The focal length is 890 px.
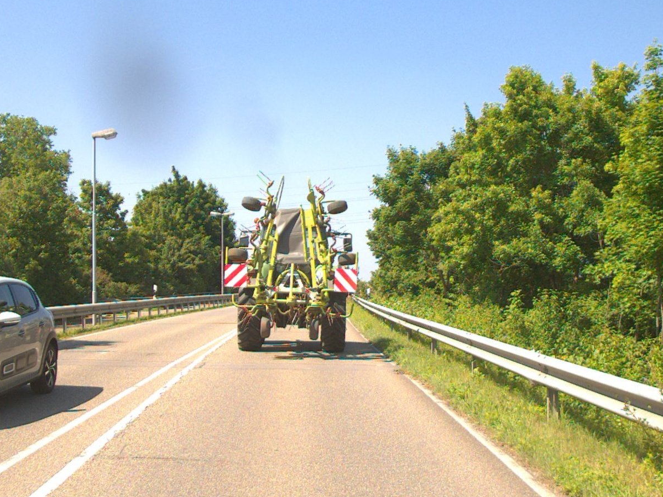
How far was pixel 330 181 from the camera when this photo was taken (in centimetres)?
1716

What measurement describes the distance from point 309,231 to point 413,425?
8313 mm

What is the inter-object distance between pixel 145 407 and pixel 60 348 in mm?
2244

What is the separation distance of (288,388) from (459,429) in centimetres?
371

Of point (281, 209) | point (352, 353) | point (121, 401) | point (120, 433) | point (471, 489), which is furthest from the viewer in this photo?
point (352, 353)

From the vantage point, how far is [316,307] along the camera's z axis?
17.0 m

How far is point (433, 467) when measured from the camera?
718 cm

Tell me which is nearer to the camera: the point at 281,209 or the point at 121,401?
the point at 121,401

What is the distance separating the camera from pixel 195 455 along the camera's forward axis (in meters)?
7.63

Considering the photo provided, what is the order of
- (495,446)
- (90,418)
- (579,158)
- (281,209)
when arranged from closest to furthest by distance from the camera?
(495,446), (90,418), (281,209), (579,158)

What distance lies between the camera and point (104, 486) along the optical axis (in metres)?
6.40

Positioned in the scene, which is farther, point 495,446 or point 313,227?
point 313,227

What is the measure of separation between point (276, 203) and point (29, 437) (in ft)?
32.4

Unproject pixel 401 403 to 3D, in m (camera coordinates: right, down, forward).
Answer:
(0.86, 1.83, 11.03)

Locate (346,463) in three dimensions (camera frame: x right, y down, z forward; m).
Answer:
(0.12, 1.69, 7.32)

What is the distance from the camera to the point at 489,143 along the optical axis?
2845 centimetres

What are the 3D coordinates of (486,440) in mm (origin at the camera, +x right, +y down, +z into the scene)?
(1455, 1726, 8421)

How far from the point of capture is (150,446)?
26.2 feet

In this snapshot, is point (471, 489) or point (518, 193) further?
point (518, 193)

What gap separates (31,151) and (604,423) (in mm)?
73036

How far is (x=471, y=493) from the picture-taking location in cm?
636

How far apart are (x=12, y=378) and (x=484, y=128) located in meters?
20.6

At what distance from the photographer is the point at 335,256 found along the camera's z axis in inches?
674
